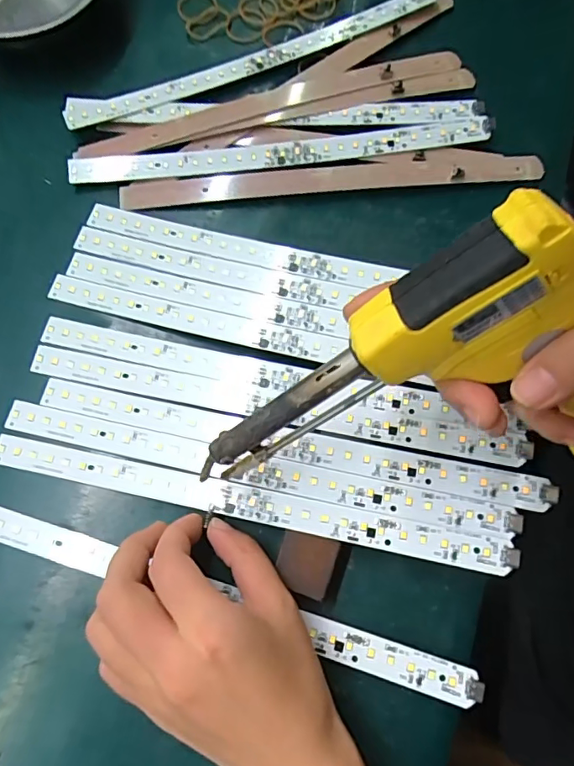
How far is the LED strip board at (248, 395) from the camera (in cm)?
29.1
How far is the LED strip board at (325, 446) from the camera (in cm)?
28.3
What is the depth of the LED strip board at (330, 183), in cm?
34.7
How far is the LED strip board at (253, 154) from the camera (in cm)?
34.9
